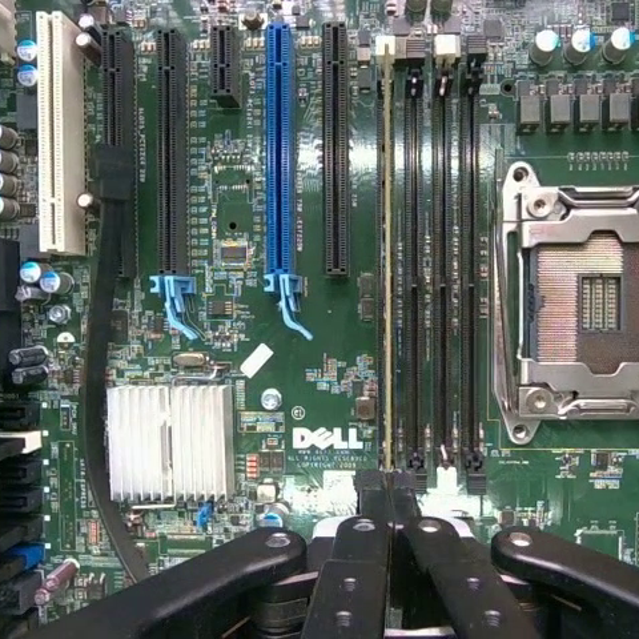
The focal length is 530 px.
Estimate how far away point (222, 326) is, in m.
0.199
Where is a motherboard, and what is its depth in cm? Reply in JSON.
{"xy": [486, 189], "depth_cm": 19.3}
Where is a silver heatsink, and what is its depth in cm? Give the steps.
Pixel: (169, 431)
Endpoints: (108, 443), (232, 443)
Size in the image = 232 − 108 = 124 px
Physical size ≈ 4.5 cm
Distance from the camera = focal length × physical size / size in the image = 530 × 4.5 / 124 = 19.2 cm
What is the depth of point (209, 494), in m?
0.193
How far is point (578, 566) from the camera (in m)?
0.092
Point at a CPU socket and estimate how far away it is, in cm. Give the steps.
Pixel: (601, 266)
Endpoints: (601, 188), (601, 418)
Size in the image = 418 − 188 = 230 px
Physical size ≈ 8.3 cm
Distance from the camera = focal length × physical size / size in the image = 530 × 8.3 / 230 = 19.1 cm
